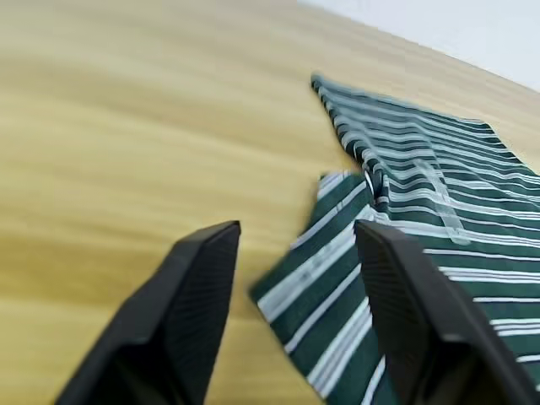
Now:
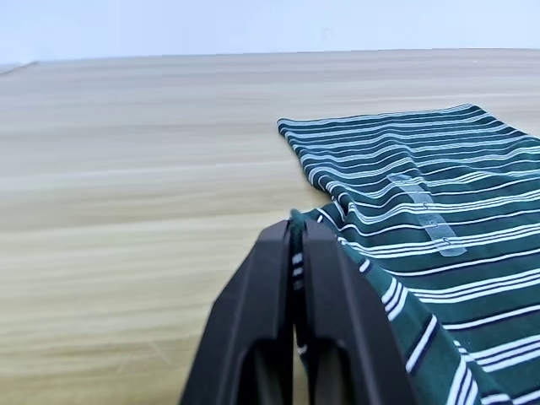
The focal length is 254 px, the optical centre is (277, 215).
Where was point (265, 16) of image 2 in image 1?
out of view
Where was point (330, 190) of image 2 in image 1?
[365, 160]
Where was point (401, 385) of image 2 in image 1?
on the gripper
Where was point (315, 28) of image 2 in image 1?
out of view
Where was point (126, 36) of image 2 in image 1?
out of view
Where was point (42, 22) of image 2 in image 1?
out of view
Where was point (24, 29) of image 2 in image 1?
out of view
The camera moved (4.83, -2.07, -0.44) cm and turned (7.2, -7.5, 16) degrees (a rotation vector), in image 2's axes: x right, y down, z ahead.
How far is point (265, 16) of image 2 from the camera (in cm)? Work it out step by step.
In image 1: out of view, so can't triangulate
Depth ≈ 52.0 cm
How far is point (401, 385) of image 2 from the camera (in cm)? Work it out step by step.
In image 1: it moves with the camera, so can't triangulate
Depth ≈ 4.5 cm
